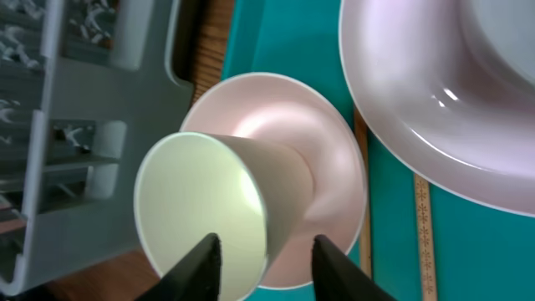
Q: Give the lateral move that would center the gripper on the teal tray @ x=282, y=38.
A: 1.1 centimeters right, approximately.
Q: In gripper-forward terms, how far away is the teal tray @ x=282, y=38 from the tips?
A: About 12.9 centimeters along the axis.
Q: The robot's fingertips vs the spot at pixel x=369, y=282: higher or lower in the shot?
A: The robot's fingertips are higher in the shot.
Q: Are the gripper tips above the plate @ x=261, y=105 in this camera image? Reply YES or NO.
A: NO.
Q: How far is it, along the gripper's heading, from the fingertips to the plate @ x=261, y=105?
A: 9.3 centimeters.
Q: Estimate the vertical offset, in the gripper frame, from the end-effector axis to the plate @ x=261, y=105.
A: Shift 2.6 centimeters up.
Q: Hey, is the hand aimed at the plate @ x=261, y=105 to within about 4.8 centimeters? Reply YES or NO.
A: YES
